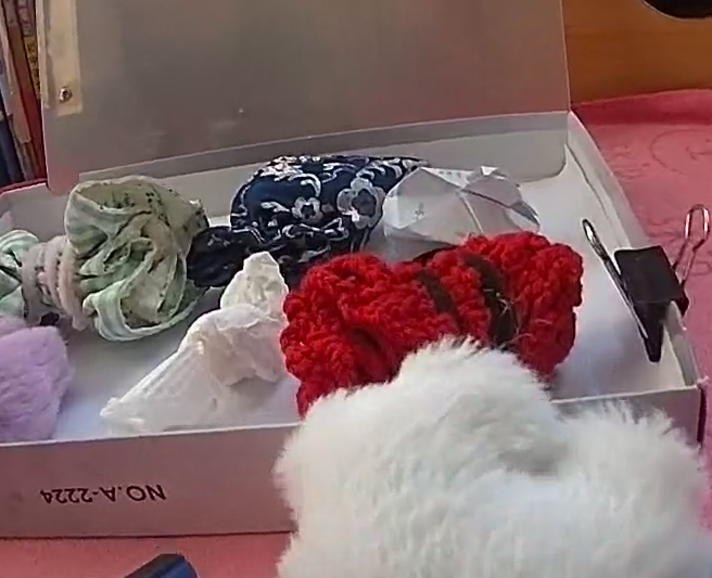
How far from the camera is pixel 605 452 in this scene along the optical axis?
12.2 centimetres

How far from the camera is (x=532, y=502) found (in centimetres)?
11.4

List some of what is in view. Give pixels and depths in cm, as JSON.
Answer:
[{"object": "grey box", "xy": [38, 489], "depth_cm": 20.0}]

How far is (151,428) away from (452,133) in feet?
0.69

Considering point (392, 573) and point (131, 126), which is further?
point (131, 126)

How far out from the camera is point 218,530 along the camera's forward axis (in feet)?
0.66

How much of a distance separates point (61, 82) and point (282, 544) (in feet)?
1.23

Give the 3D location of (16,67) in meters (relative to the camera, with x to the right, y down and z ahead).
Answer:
(-0.229, -0.151, 0.497)

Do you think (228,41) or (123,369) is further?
(228,41)

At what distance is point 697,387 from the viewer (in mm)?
170

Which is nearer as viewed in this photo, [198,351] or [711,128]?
[198,351]

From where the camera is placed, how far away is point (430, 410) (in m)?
0.13

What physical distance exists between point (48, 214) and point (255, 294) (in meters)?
0.20

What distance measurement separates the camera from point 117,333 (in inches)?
11.02

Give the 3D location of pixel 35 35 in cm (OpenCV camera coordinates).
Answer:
(-21.6, -17.1, 49.4)

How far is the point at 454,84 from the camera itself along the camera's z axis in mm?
435

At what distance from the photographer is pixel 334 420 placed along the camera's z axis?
13.4 cm

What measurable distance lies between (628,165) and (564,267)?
205 millimetres
